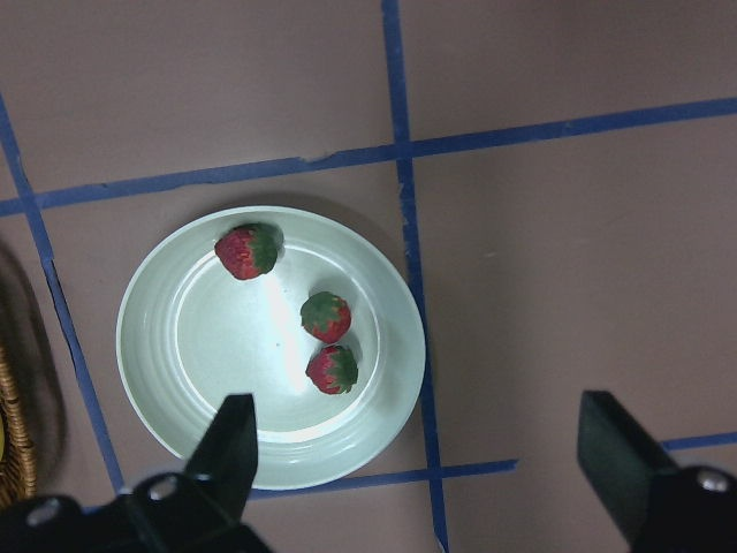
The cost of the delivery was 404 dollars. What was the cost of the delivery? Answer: The cost of the delivery was 404 dollars.
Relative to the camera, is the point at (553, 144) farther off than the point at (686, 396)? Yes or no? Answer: No
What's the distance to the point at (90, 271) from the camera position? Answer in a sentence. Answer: From where the picture was taken, the point at (90, 271) is about 0.349 metres away.
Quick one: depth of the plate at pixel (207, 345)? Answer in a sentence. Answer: In camera coordinates, the plate at pixel (207, 345) has a depth of 0.361 metres.
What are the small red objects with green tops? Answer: Strawberries.
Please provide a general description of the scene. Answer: A pale round plate holding three strawberries rests on a brownish surface marked with a grid of blue lines. Part of a woven basket is visible at the left edge, and the dark fingers of a gripper appear at the bottom of the view.
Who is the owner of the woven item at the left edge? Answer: The photo does not indicate who owns the woven item.
